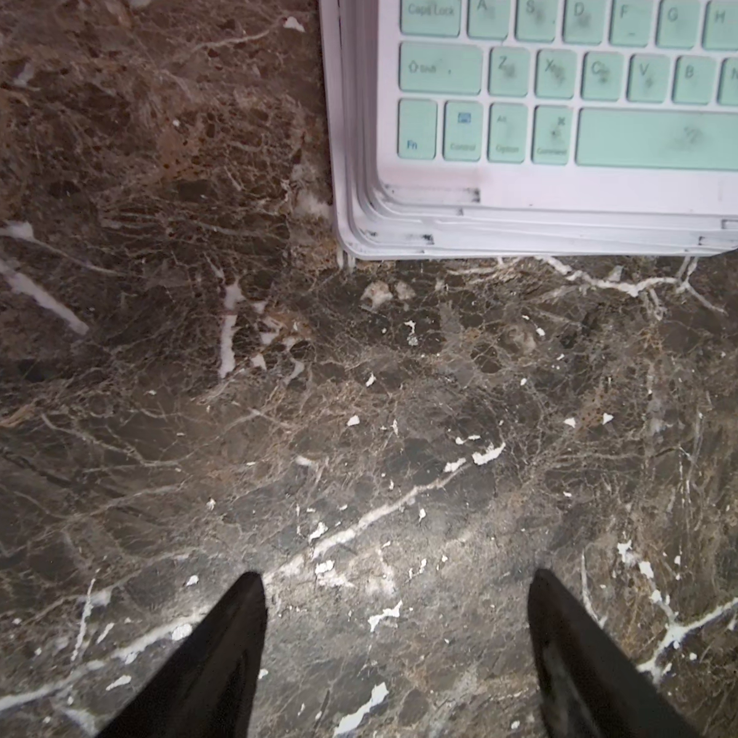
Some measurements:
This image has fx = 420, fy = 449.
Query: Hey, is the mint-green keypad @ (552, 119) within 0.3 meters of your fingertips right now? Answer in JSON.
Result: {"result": true}
